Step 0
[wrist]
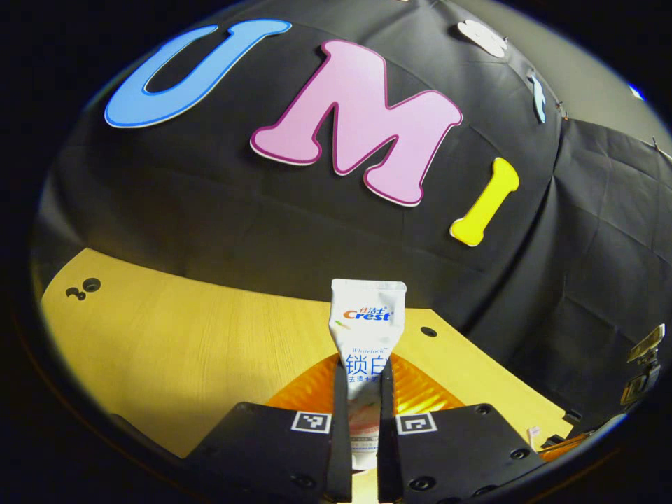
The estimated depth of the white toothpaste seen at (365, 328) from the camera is 12.1 cm.
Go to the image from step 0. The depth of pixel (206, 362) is 25.2 cm.
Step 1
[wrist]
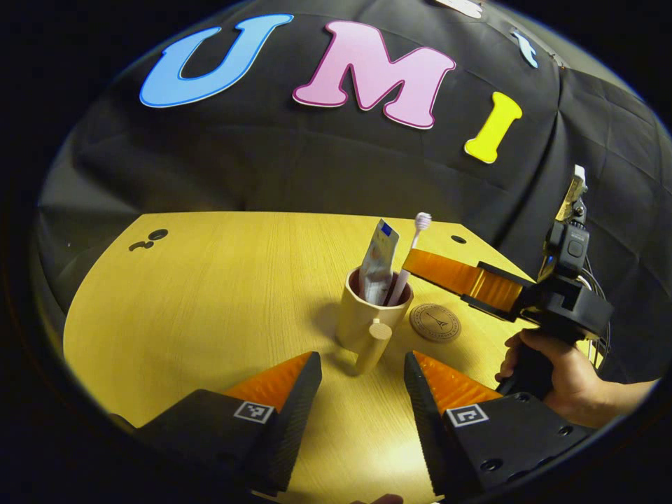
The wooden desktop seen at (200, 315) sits 26.4 cm from the camera.
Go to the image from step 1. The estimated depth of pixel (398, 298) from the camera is 24.6 cm.
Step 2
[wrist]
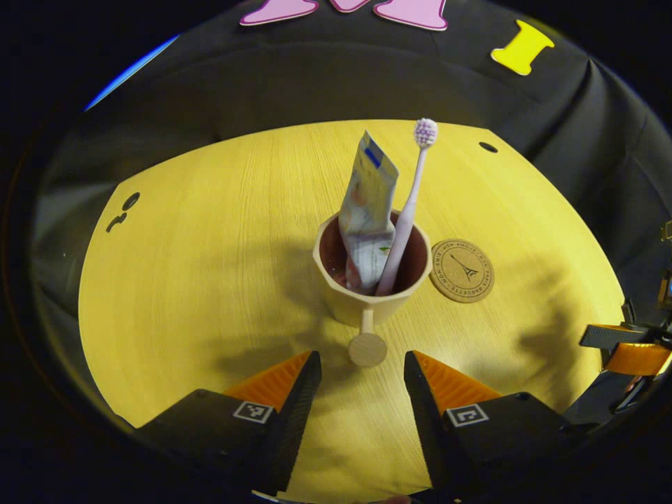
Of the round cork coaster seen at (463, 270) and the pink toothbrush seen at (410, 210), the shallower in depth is the pink toothbrush.
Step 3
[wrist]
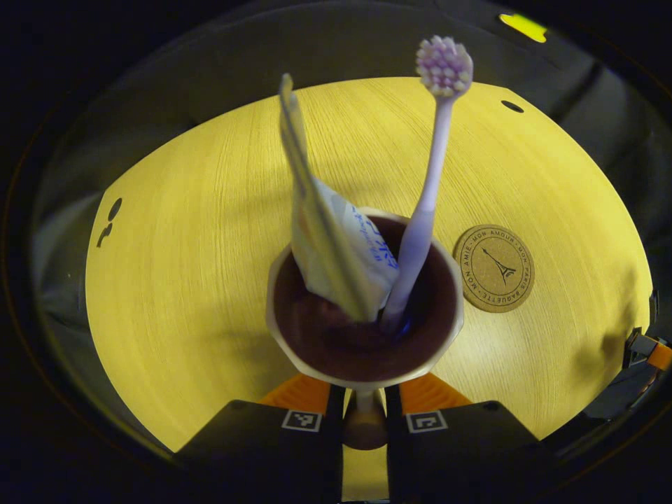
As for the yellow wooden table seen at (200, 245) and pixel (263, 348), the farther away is the yellow wooden table seen at (200, 245).
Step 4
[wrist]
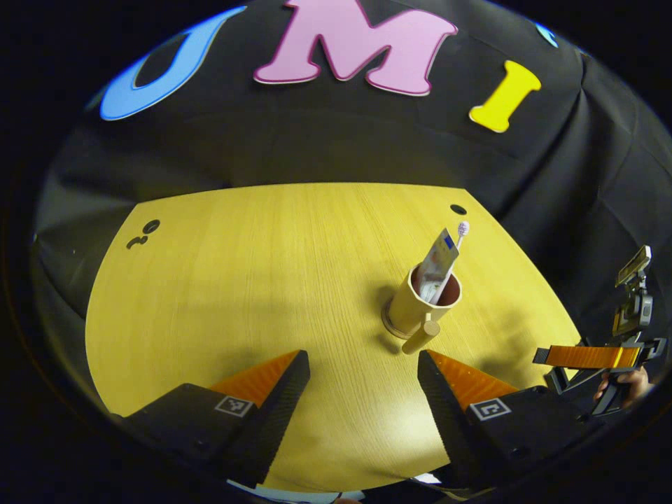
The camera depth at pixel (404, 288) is 28.0 cm.
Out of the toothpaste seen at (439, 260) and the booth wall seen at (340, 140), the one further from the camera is the booth wall.
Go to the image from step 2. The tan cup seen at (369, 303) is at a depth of 13.4 cm.
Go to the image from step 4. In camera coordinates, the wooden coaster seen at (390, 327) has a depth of 33.0 cm.
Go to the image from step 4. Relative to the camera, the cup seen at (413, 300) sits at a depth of 26.2 cm.
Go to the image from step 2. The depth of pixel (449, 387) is 8.3 cm.
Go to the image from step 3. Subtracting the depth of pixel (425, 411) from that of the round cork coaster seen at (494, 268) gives 12.1 cm.
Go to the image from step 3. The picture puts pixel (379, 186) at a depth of 21.8 cm.
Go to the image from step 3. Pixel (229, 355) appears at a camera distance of 18.3 cm.
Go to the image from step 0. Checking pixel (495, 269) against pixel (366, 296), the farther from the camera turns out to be pixel (495, 269).
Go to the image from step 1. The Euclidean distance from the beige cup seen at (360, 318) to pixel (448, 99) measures 60.6 cm.
